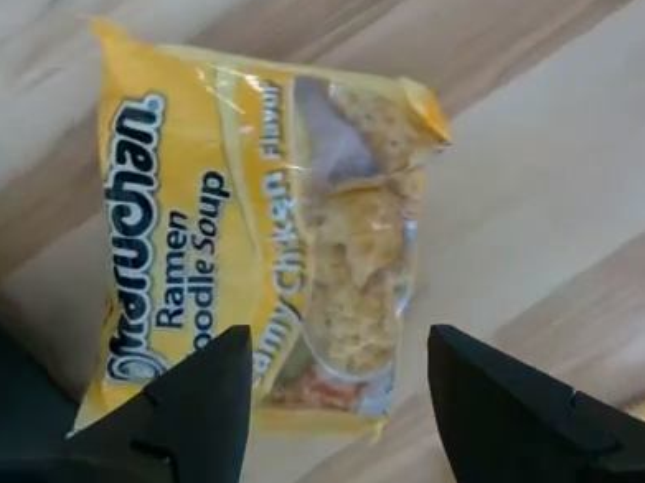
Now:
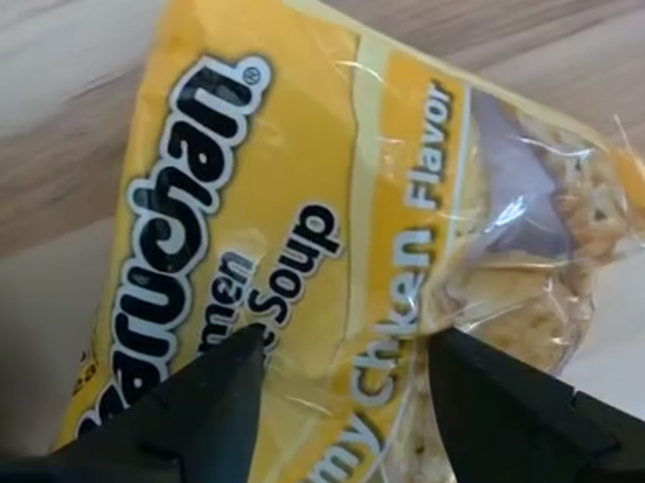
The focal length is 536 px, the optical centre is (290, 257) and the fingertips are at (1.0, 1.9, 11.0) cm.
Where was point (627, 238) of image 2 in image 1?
[417, 153]
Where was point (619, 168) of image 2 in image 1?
[404, 109]
